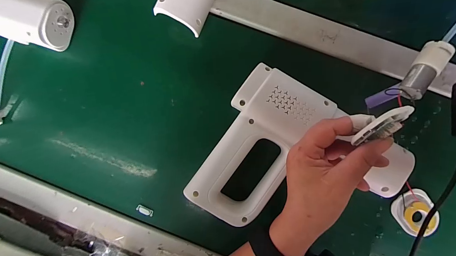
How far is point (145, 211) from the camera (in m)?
0.324
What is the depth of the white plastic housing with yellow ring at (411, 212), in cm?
30.4
